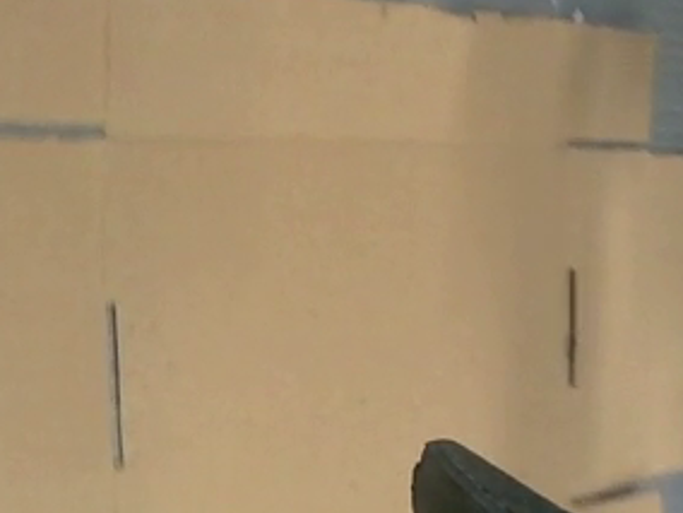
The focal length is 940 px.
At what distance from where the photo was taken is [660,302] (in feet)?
1.79

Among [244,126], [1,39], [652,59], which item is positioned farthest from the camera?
[652,59]

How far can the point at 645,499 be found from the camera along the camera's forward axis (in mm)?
538

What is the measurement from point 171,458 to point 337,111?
158 millimetres

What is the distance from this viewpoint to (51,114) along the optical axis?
32.0 cm

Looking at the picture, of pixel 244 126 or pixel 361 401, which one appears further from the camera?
pixel 361 401

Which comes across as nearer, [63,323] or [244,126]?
[63,323]

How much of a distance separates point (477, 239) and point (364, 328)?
0.08 m

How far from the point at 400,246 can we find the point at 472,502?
30.6cm

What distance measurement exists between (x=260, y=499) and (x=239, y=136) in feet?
0.47

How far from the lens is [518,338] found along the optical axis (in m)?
0.47

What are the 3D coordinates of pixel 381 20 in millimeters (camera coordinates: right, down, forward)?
(15, -99, 416)

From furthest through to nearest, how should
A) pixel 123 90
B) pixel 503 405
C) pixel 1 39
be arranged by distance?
1. pixel 503 405
2. pixel 123 90
3. pixel 1 39

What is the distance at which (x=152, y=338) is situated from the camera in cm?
34.4

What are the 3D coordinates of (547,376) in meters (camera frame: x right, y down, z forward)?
(0.101, 0.061, 0.485)

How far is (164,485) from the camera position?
346mm

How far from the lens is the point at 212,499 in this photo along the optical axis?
359 mm

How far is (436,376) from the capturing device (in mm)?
437

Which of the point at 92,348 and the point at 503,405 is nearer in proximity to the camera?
the point at 92,348

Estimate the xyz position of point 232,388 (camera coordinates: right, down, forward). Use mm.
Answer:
(-43, 52, 366)

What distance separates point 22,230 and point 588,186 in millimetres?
302

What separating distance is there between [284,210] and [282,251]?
16 millimetres

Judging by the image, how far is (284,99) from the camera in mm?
383
